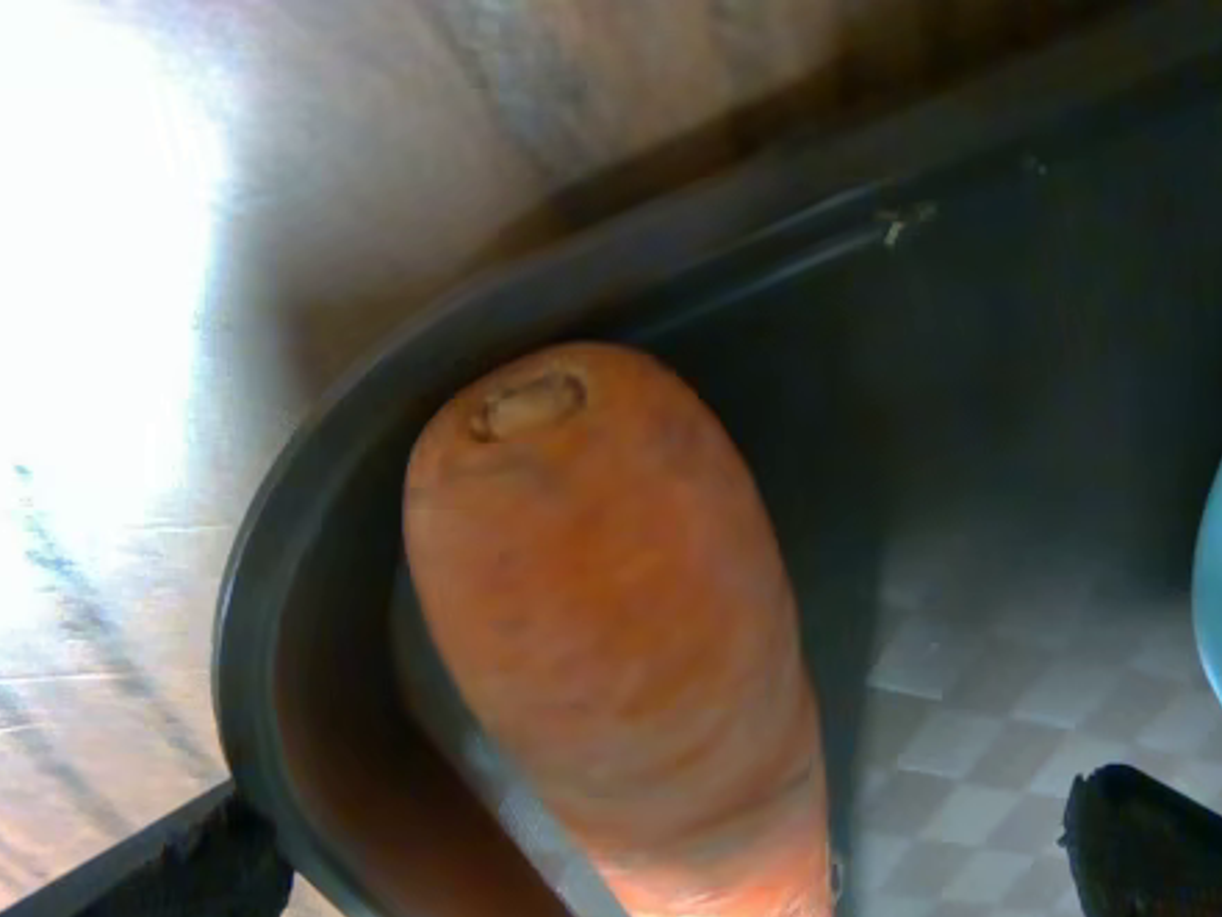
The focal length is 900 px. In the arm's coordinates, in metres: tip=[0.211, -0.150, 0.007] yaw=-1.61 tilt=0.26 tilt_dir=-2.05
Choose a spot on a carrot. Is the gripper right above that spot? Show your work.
Carrot: pixel (608, 652)
Going straight down, the gripper lands at: (642, 700)
Gap right in the picture ≈ -0.007 m
Gap up in the picture ≈ 0.027 m
Picture right, in the arm's axes = (cos(yaw), sin(yaw)) = (cos(-1.61), sin(-1.61)) = (-0.039, -0.999)
Picture up, in the arm's axes = (-sin(yaw), cos(yaw)) = (0.999, -0.039)
Move = gap right × picture right + gap up × picture up = -0.007 × (-0.039, -0.999) + 0.027 × (0.999, -0.039) = (0.027, 0.006) m
Target = tip + move = (0.211, -0.150) + (0.027, 0.006) = (0.238, -0.144) m
Distance to move = √(0.027² + 0.006²) = 0.028 m
Lined up (within 0.02 m)? 0.028 ≥ 0.02, so no
